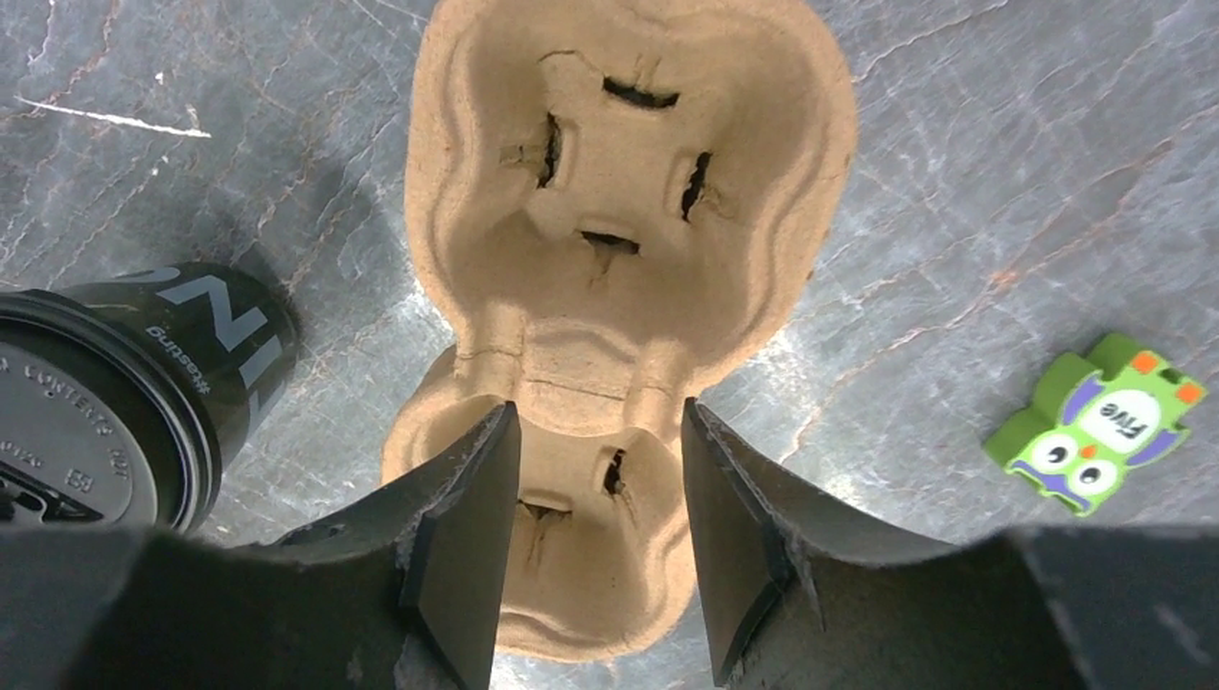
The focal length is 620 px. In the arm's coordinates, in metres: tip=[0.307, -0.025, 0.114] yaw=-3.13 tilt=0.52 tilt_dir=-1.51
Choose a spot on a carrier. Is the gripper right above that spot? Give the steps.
Carrier: at (634, 189)
Going straight down, the gripper lands at: (603, 375)
Gap right in the picture ≈ 0.009 m
Gap up in the picture ≈ 0.045 m
Picture right, in the arm's axes = (cos(yaw), sin(yaw)) = (cos(-3.13), sin(-3.13)) = (-1.000, -0.012)
Picture up, in the arm's axes = (-sin(yaw), cos(yaw)) = (0.012, -1.000)
Move = gap right × picture right + gap up × picture up = 0.009 × (-1.000, -0.012) + 0.045 × (0.012, -1.000) = (-0.008, -0.045) m
Goal = tip + move = (0.307, -0.025) + (-0.008, -0.045) = (0.299, -0.070) m
Distance to move = √((-0.008)² + (-0.045)²) = 0.046 m
Lined up (within 0.02 m)? 0.046 ≥ 0.02, so no
